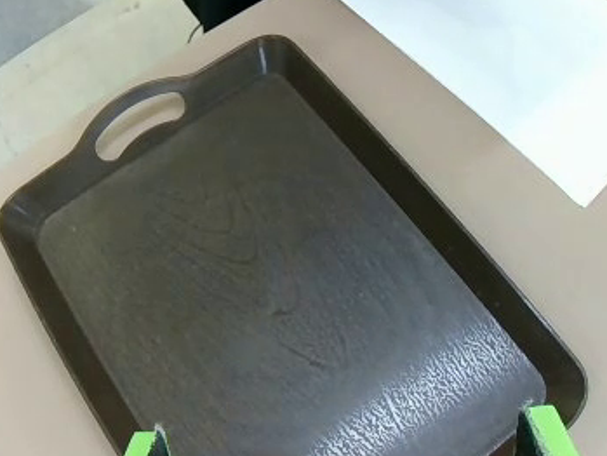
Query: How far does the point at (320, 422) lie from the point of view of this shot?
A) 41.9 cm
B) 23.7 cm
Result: A) 41.9 cm
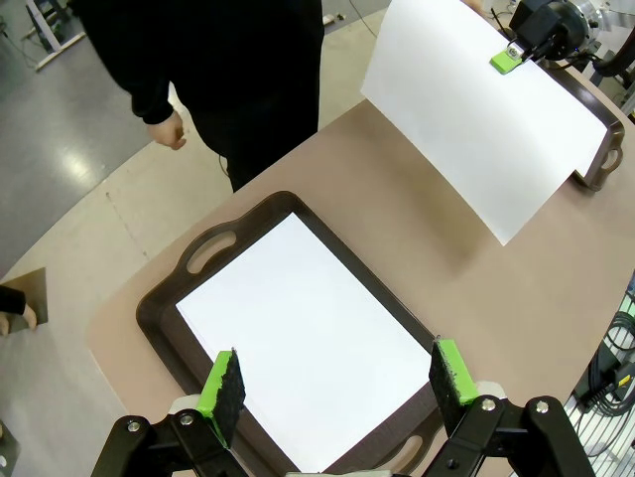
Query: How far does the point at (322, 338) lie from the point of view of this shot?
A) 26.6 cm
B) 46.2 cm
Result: B) 46.2 cm
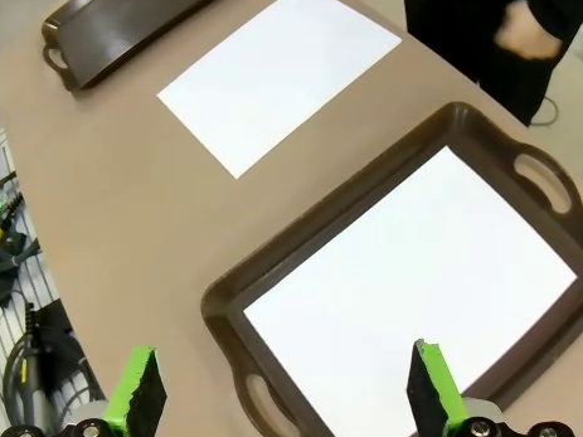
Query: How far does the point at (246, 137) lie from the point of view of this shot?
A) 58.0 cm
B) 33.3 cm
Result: A) 58.0 cm
